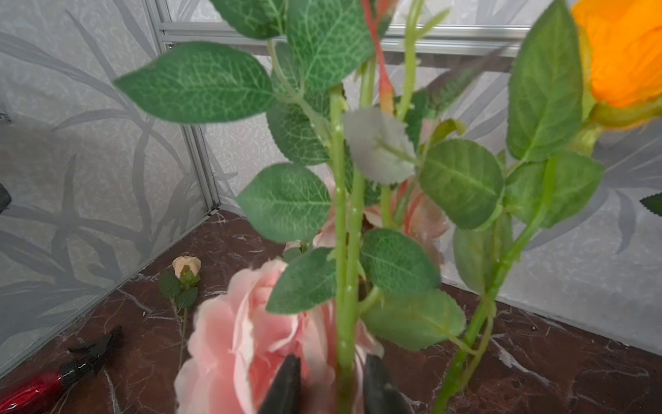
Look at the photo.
Q1. Need depth of the point at column 159, row 172 from the camera.
A1. approximately 67.8cm

Q2. Need depth of the point at column 142, row 253 from the camera.
A2. approximately 68.6cm

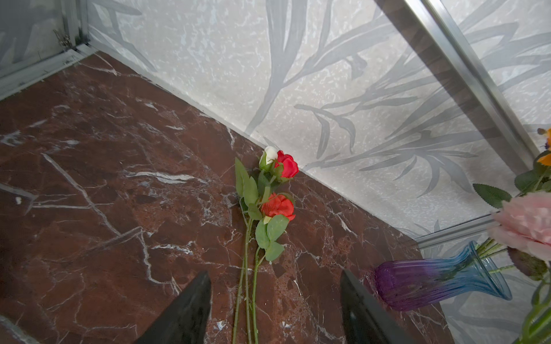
Q3. Need depth of the point at column 493, row 116 from the camera.
A3. approximately 38.9cm

Q4. Need depth of the point at column 418, row 112 from the camera.
A4. approximately 44.6cm

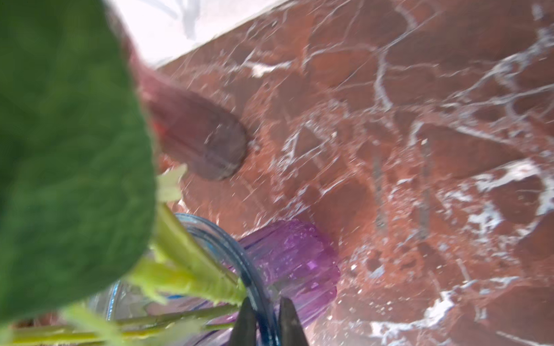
Q5. Need depth of the point at column 392, row 153 from the camera.
A5. approximately 28.7cm

Q6. Need depth of the point at column 531, row 247 from the camera.
A6. approximately 23.0cm

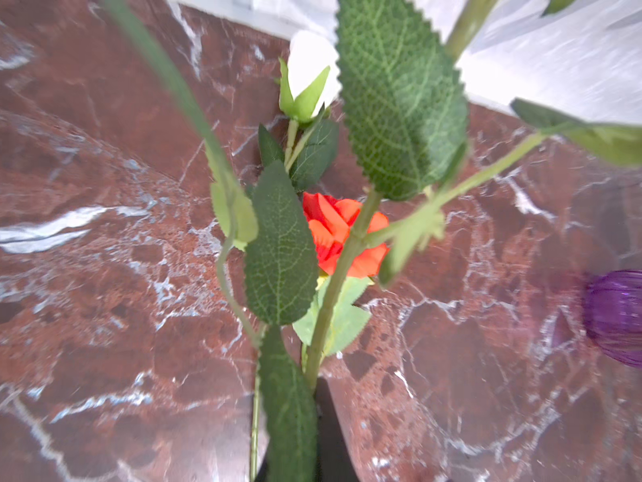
Q7. Need depth of the point at column 83, row 37 from the camera.
A7. approximately 19.0cm

Q8. Need depth of the point at column 387, row 406 from the camera.
A8. approximately 24.2cm

